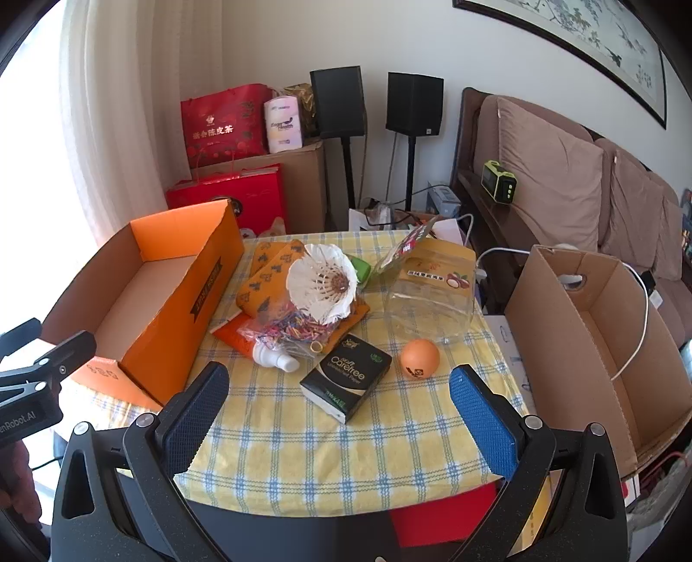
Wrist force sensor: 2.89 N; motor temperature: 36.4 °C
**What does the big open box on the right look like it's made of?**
Brown cardboard.

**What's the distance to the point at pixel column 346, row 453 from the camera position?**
around 19.0 centimetres

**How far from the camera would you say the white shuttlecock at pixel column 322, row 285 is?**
around 24.3 centimetres

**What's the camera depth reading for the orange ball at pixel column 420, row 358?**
around 22.5 centimetres

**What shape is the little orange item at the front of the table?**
It is round, like a ball.

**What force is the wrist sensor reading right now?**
The wrist force sensor reads 2.89 N.

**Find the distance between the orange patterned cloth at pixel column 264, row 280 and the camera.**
around 29.6 centimetres

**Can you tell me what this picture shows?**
A robot's gripper arms reach toward a table with a checked cloth and a pile of assorted items, with open boxes on either side and speakers and a sofa behind.

